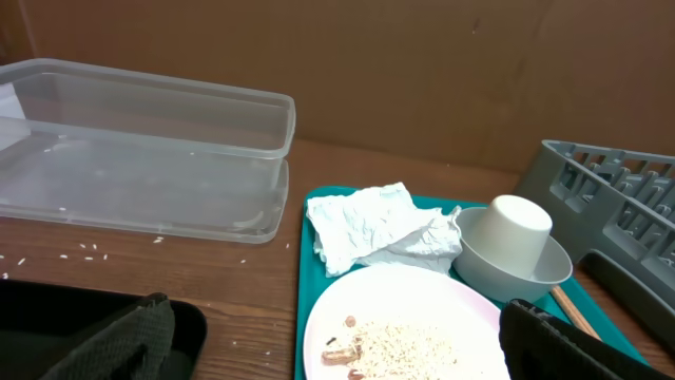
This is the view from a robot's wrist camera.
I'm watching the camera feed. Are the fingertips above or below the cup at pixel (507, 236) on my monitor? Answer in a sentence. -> In the camera image, the fingertips are below the cup at pixel (507, 236).
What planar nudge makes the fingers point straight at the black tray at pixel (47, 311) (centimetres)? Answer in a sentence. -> Move 19.4 cm left and 9.9 cm down to align with the black tray at pixel (47, 311).
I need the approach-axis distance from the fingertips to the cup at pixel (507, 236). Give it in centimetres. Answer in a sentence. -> I'd say 20.1 cm.
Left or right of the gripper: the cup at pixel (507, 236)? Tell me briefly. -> Right, as far as I can tell.
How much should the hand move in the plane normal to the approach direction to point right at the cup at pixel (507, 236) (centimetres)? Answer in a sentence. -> The in-plane displacement from the gripper axis to the cup at pixel (507, 236) amounts to 15.9 cm right and 10.9 cm down.
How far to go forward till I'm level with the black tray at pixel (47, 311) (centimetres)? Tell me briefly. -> Around 9.6 cm to go.
